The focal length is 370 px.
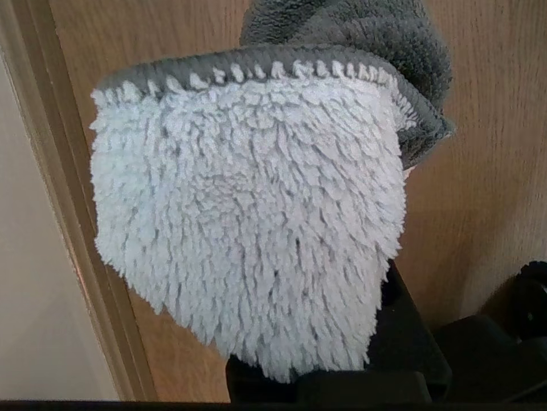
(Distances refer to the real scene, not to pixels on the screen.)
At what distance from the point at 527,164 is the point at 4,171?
59.7 centimetres

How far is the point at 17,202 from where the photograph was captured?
0.413 metres

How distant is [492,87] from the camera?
41.2 centimetres

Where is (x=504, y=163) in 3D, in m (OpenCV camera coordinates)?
(0.280, -0.051, 0.439)

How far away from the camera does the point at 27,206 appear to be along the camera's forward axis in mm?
424

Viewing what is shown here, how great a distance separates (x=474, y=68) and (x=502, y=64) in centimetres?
3.0

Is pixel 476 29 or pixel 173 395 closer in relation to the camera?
pixel 476 29

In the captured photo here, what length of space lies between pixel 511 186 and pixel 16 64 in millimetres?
598

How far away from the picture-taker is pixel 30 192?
429mm

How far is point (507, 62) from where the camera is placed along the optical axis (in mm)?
402

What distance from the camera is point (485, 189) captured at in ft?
1.483

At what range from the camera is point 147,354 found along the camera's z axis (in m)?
0.596

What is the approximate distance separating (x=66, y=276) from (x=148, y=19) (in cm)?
32.0

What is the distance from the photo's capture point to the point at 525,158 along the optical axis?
0.434 meters

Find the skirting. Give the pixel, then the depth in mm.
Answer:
[69,200], 471 mm

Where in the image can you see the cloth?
(245, 217)

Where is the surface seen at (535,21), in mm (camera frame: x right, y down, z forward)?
(281, -197, 387)
